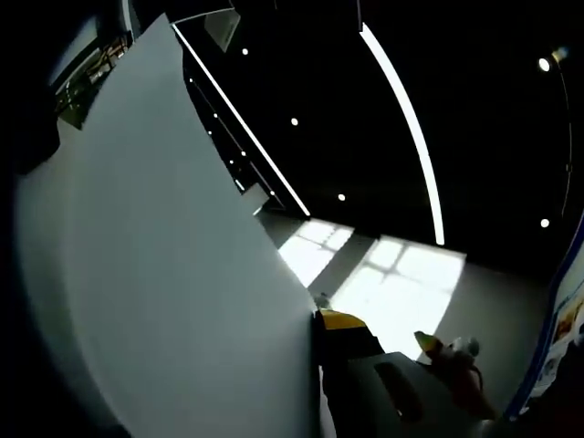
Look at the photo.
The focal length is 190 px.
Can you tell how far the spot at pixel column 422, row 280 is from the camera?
7.4 feet
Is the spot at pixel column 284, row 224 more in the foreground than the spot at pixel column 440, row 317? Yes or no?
no
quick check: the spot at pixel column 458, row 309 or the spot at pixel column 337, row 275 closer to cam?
the spot at pixel column 458, row 309
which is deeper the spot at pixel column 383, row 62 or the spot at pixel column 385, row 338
the spot at pixel column 385, row 338
